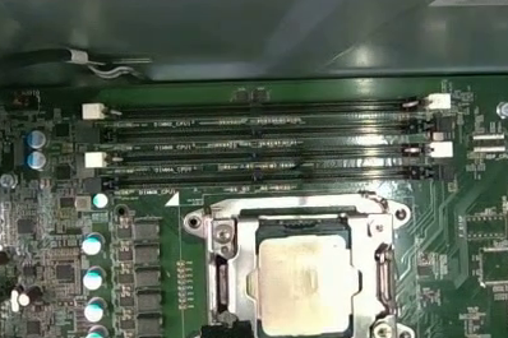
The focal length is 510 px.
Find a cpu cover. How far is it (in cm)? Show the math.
Location: (232, 269)
Endpoints: (207, 279), (391, 269)
Span in pixels = √((391 − 207)² + (279 − 269)²) = 184 px
Real span ≈ 8.1 cm
Depth = focal length × real span ÷ span in pixels = 510 × 8.1 ÷ 184 = 22.5 cm
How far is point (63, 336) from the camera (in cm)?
22.4
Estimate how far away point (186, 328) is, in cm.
22.6
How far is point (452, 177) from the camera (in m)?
0.23
